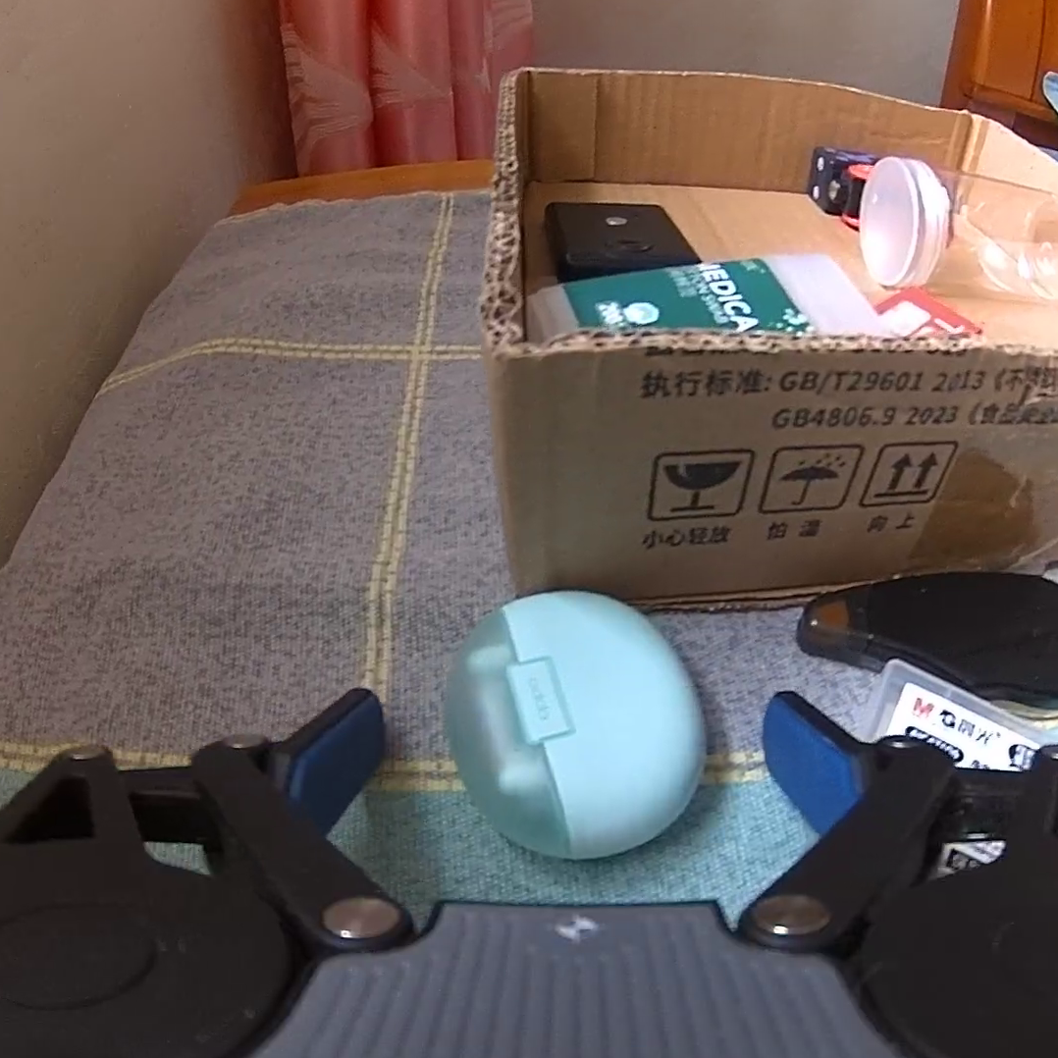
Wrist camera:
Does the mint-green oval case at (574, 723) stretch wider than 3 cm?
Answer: Yep
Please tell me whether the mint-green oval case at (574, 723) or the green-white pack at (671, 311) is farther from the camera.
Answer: The green-white pack
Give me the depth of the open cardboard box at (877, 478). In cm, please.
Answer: Around 14.8 cm
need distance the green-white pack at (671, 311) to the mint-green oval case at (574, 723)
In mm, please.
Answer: Around 96 mm
